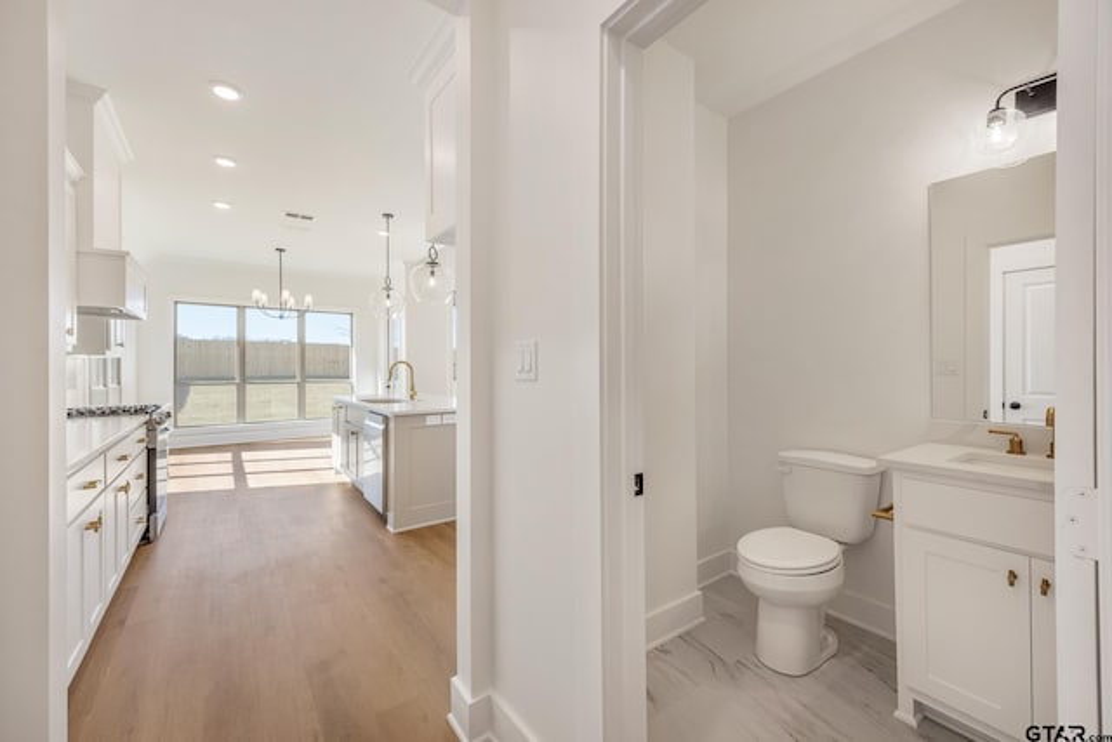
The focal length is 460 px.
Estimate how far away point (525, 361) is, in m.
1.389
